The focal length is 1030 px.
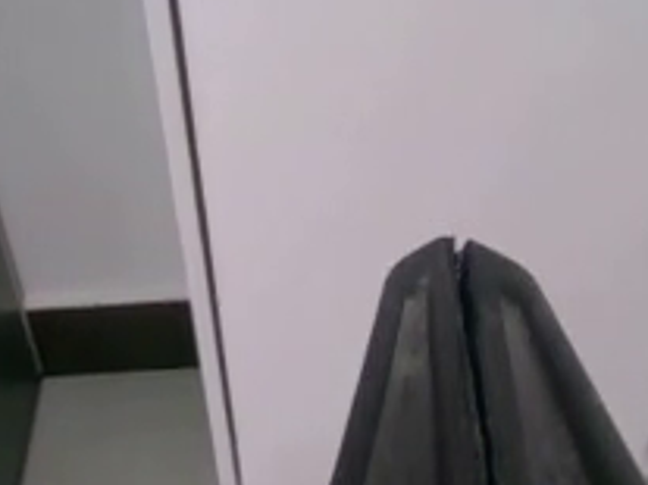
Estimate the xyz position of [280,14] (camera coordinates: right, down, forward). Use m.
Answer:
(-0.015, -0.083, 0.383)

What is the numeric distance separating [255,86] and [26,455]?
448 millimetres

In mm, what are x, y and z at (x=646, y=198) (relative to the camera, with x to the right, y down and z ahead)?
(143, -19, 449)

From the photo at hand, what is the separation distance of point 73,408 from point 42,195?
6.60 inches

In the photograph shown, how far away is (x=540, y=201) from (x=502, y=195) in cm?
1.8

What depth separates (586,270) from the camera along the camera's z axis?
472 mm

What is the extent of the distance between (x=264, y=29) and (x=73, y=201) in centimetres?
37.5

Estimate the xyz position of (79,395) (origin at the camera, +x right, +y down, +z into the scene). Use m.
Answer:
(-0.187, 0.119, 0.791)

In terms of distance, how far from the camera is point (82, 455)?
2.431 feet

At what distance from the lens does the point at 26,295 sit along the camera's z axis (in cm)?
76.9

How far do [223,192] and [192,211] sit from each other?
0.051 feet

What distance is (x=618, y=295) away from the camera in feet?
1.579

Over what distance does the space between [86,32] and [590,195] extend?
353 millimetres

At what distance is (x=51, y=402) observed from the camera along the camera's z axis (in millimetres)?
786

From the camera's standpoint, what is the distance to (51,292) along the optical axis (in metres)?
0.772

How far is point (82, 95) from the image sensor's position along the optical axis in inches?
26.71

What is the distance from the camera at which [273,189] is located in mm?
430

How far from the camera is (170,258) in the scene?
2.496 ft
